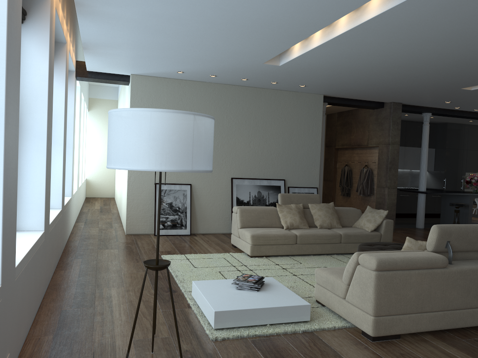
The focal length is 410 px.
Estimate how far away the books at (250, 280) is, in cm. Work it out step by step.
Edge pixels: (233, 280), (263, 281)
True size: about 30.1 cm
Size in the image = sqrt((263 - 233)^2 + (281 - 280)^2) = 30 px
Depth = focal length * true size / size in the image = 410 * 30.1 / 30 = 411.4 cm
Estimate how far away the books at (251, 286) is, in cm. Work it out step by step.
Edge pixels: (236, 286), (264, 283)
True size: about 28.7 cm
Size in the image = sqrt((264 - 236)^2 + (286 - 283)^2) = 28 px
Depth = focal length * true size / size in the image = 410 * 28.7 / 28 = 420.2 cm
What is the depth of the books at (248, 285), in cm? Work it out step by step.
Edge pixels: (232, 284), (264, 283)
True size: about 32.9 cm
Size in the image = sqrt((264 - 232)^2 + (284 - 283)^2) = 32 px
Depth = focal length * true size / size in the image = 410 * 32.9 / 32 = 421.5 cm
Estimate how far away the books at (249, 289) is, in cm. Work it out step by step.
Edge pixels: (236, 288), (259, 289)
True size: about 23.7 cm
Size in the image = sqrt((259 - 236)^2 + (289 - 288)^2) = 23 px
Depth = focal length * true size / size in the image = 410 * 23.7 / 23 = 422.5 cm
